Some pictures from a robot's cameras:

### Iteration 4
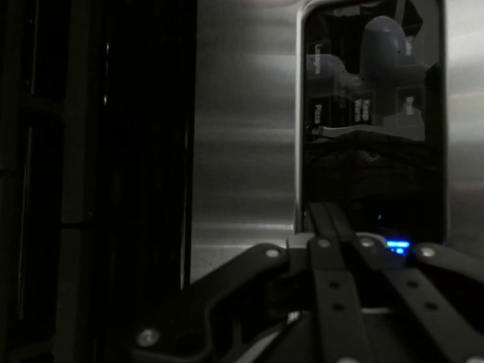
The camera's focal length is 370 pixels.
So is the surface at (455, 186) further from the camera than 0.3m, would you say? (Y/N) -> N

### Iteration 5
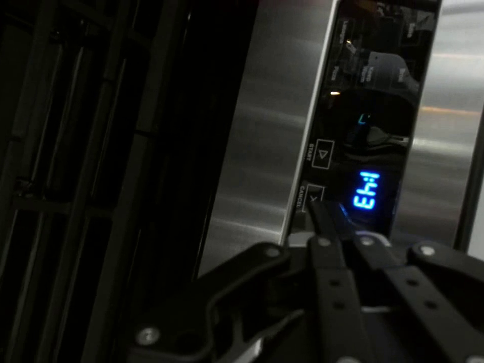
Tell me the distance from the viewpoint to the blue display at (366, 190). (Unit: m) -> about 0.226m
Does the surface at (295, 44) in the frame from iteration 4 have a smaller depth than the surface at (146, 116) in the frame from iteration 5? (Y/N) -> Y
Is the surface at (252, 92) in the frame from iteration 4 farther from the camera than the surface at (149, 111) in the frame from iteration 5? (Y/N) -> N

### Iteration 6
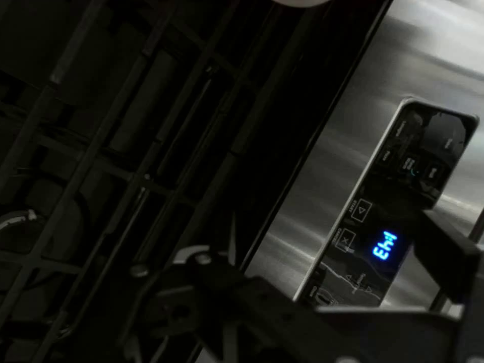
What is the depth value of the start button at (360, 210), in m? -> about 0.335m
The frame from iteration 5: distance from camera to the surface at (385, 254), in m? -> about 0.117m

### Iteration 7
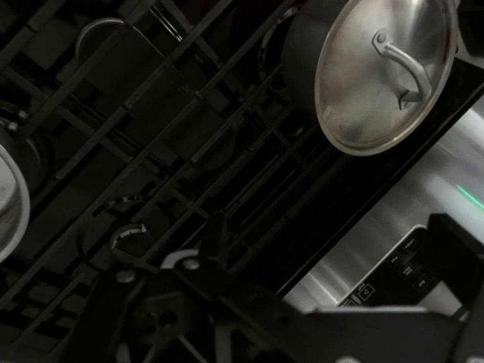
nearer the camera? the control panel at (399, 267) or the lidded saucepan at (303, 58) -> the lidded saucepan
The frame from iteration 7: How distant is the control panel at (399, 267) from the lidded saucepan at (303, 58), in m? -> about 0.286m
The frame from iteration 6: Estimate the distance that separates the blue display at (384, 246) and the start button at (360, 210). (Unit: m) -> about 0.038m
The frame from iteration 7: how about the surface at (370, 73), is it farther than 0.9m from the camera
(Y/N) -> N
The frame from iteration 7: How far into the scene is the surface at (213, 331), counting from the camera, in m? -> about 0.099m
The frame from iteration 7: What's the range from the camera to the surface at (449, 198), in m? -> about 0.462m
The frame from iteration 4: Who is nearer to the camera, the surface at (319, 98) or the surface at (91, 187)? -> the surface at (319, 98)
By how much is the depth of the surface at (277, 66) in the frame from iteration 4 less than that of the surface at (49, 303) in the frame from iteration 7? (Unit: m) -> 0.282m
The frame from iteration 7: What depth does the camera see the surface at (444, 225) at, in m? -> about 0.140m
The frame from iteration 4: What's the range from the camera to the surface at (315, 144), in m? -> about 0.184m
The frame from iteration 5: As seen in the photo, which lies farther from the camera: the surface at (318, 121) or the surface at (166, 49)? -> the surface at (166, 49)
